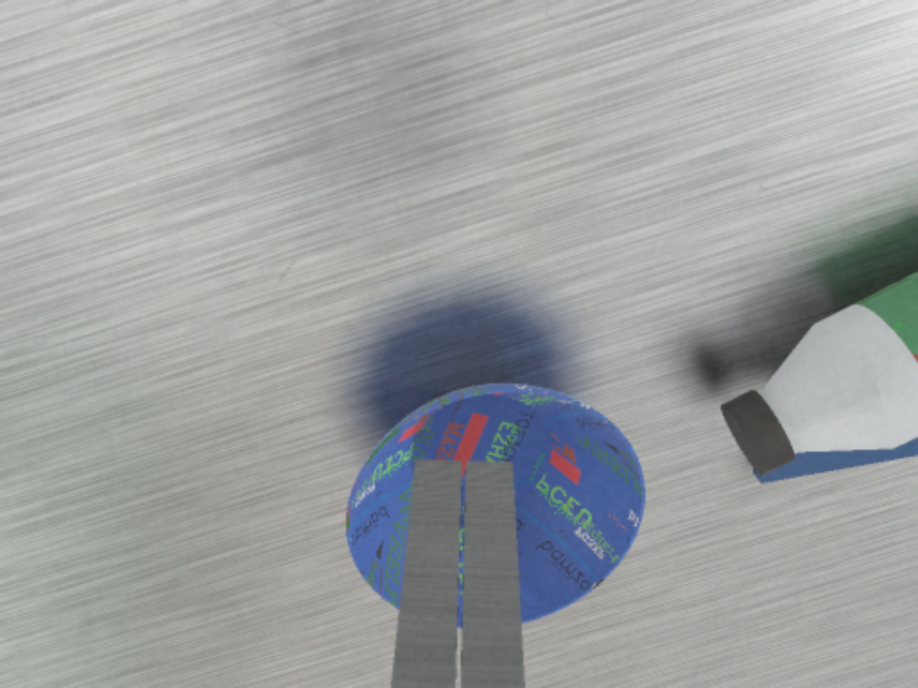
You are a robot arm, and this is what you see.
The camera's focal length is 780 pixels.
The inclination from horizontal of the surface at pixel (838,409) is 36°.
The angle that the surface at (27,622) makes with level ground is 0°.
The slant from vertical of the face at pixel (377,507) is 33°.
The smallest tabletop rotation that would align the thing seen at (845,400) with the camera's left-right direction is 28°.
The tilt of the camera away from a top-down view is 28°.
